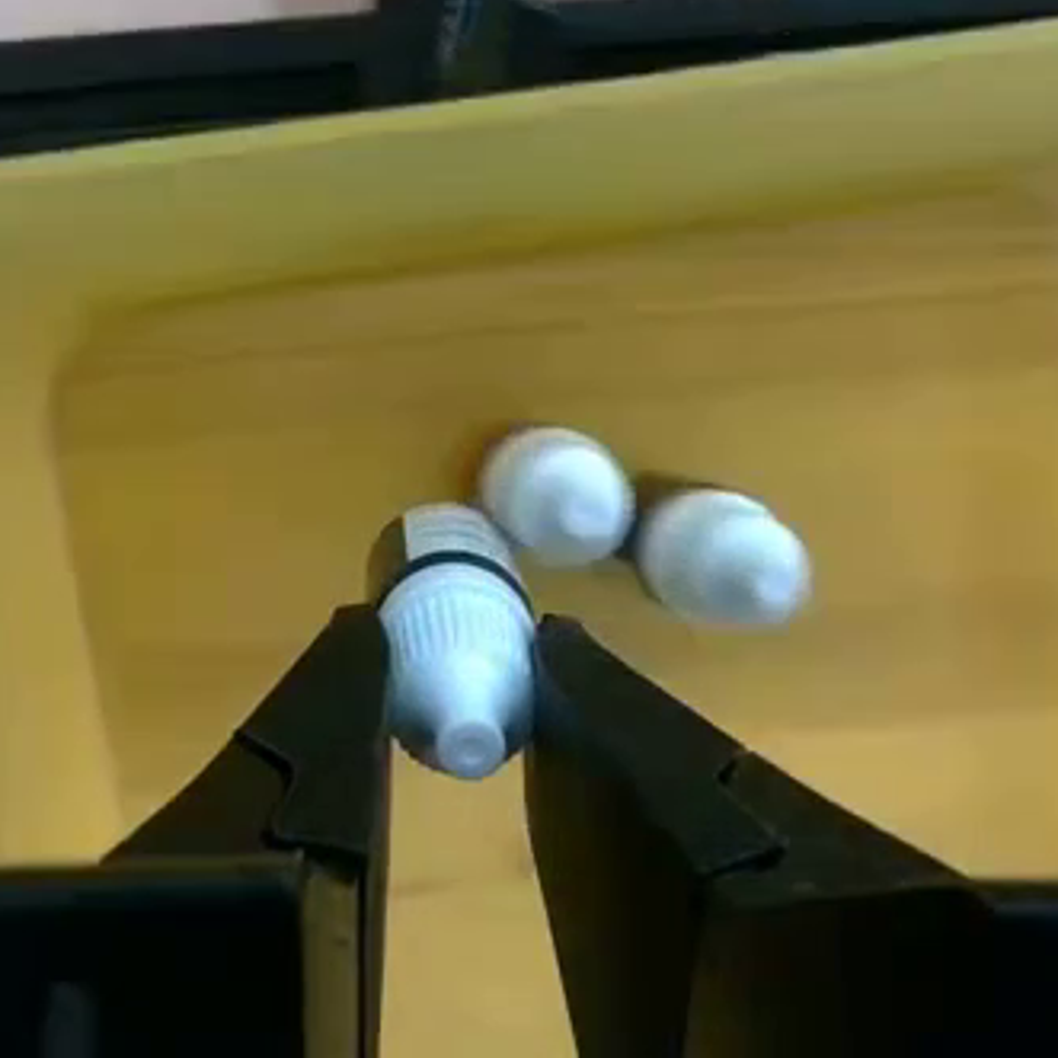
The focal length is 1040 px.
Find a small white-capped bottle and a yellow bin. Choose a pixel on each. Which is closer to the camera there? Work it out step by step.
Small white-capped bottle: pixel (554, 484), depth ≈ 14.4 cm
Yellow bin: pixel (960, 286), depth ≈ 16.6 cm
Comparison: 14.4 < 16.6
Answer: small white-capped bottle
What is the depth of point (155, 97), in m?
0.142
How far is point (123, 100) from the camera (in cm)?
14.2
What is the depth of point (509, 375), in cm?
16.5
